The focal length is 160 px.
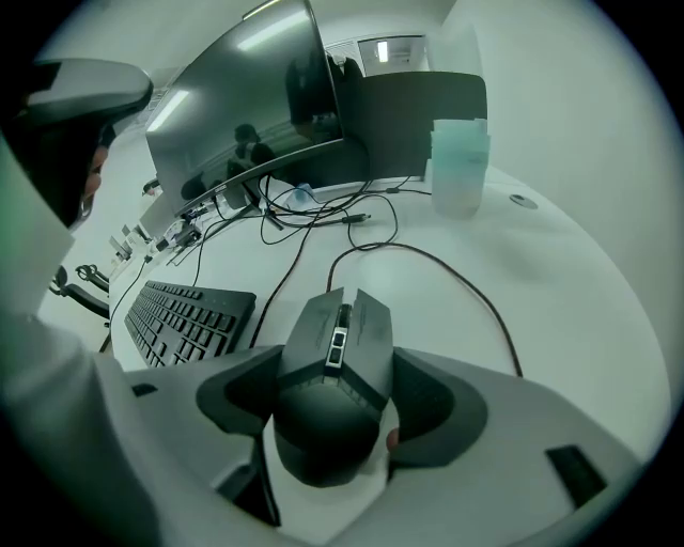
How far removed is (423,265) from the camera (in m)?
0.16

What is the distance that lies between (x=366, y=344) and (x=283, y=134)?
13.48 inches

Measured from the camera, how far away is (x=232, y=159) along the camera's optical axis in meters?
0.27

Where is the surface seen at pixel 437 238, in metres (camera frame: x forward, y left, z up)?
(0.186, -0.121, 0.040)

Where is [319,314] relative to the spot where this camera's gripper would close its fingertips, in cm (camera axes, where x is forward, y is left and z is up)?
(0.3, 0.9, 2.2)

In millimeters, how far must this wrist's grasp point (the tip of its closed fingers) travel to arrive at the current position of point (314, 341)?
17

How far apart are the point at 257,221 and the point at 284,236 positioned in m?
0.16

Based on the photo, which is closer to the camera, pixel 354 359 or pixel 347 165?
pixel 354 359

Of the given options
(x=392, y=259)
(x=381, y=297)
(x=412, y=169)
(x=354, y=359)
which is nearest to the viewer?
(x=354, y=359)

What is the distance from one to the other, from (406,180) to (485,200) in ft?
0.61

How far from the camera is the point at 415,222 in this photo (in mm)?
220

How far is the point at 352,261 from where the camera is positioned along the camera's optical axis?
188 millimetres

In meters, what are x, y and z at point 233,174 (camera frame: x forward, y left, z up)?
(0.290, 0.243, 0.213)

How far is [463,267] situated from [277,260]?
234 millimetres

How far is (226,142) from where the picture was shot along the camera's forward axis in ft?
0.80

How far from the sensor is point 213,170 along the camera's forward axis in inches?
11.28

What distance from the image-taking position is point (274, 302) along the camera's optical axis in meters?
0.17

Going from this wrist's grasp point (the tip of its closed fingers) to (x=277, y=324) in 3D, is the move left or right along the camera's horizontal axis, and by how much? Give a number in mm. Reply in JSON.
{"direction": "left", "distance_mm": 56}

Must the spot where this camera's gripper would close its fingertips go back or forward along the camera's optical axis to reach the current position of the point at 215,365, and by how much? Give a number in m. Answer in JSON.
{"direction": "back", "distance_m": 0.050}

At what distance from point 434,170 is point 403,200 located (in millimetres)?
93

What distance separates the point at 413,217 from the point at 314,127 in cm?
22.3

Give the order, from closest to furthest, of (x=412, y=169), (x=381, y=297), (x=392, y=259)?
(x=381, y=297) → (x=392, y=259) → (x=412, y=169)

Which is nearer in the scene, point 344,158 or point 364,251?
point 364,251

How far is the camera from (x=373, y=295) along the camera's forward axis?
15.0 cm

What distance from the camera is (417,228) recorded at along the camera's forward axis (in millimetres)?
210

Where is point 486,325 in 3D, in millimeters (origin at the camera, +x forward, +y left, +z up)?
(102, -118, -46)

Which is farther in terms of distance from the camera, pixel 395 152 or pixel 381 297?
pixel 395 152
